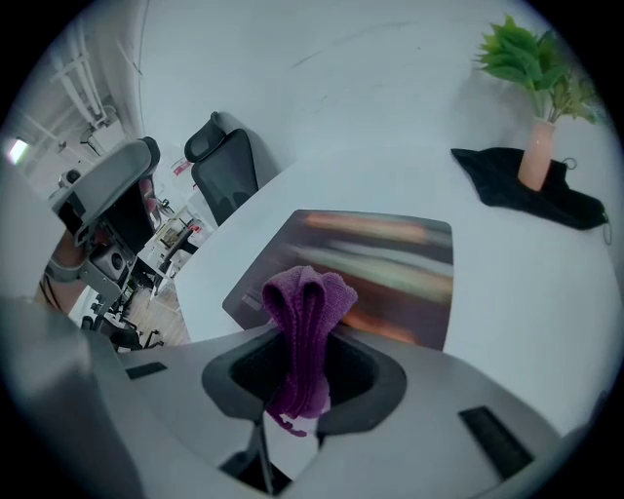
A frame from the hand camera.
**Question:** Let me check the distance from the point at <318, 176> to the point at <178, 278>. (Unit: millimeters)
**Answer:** Approximately 439 millimeters.

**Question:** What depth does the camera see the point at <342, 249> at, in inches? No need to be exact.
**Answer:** Approximately 7 inches.

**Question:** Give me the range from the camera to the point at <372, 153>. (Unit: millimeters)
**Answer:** Approximately 341 millimeters.

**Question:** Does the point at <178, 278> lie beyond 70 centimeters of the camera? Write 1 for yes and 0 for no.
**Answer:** 0

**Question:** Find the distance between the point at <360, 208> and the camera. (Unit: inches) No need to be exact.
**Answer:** Approximately 8 inches.

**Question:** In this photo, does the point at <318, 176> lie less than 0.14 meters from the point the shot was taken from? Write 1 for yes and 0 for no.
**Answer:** 0

